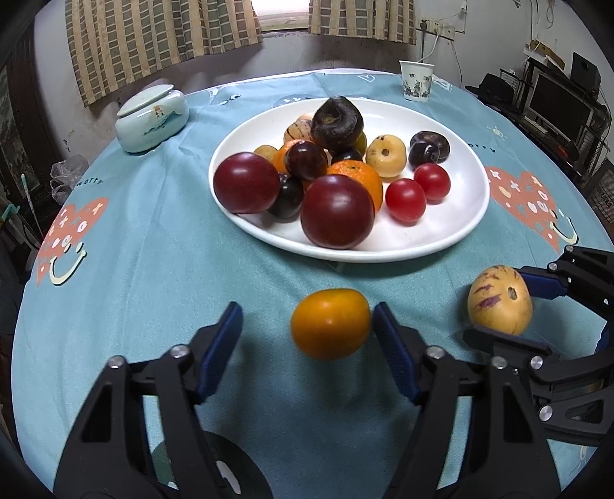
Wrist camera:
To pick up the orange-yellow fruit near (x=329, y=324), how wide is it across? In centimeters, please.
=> 3.7 cm
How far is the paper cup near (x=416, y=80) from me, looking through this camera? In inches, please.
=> 13.2 in
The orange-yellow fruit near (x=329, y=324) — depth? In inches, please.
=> 3.8 in
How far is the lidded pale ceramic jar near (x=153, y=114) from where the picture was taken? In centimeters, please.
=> 25.5 cm
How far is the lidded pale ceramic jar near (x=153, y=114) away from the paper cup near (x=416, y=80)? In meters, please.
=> 0.459 m
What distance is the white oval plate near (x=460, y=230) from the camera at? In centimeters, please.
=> 12.3 cm
